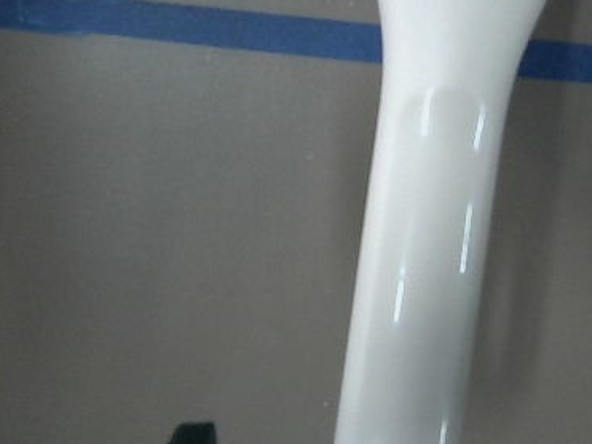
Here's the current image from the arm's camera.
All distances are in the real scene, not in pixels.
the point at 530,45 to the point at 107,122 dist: 11.1 centimetres
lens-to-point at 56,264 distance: 22.0 centimetres
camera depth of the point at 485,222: 14.0 centimetres
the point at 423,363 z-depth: 14.3 centimetres
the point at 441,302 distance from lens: 14.0 centimetres
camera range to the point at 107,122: 19.9 centimetres
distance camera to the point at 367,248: 14.6 centimetres
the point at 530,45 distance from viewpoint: 17.6 centimetres
